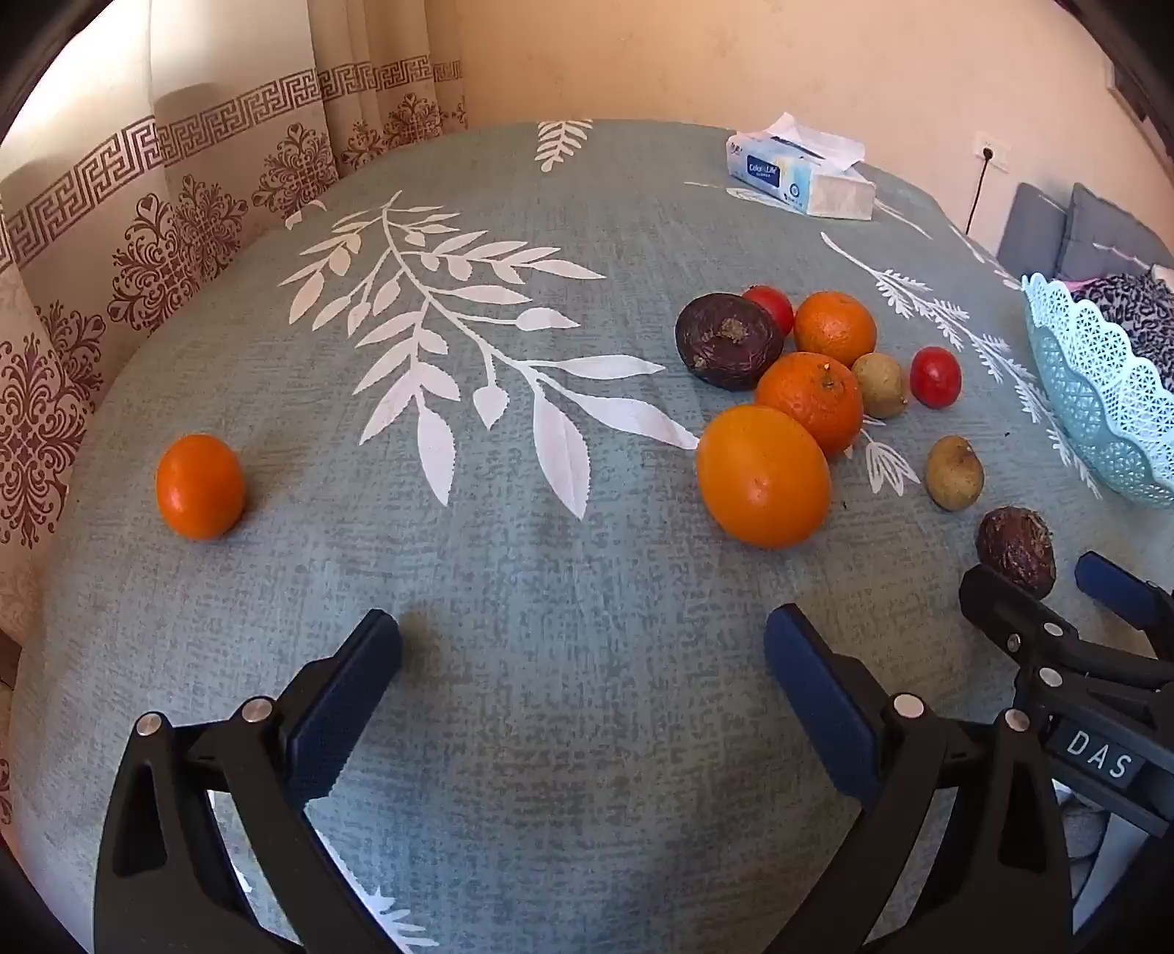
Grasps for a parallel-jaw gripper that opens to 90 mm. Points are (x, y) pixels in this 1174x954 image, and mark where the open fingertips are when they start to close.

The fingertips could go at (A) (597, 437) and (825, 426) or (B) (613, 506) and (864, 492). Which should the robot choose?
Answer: B

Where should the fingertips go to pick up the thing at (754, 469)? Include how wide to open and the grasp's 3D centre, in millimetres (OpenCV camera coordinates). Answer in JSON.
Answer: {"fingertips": [[660, 451], [845, 546]], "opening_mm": 64, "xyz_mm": [51, 4, 127]}

